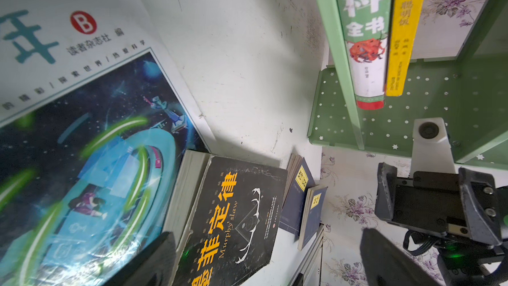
**Question:** the move, not forward, that aims the claw at the yellow book at x=401, y=38 (cm)? Roughly is fine.
**Answer:** The planar move that aligns the end effector with the yellow book at x=401, y=38 is 9 centimeters right and 8 centimeters up.

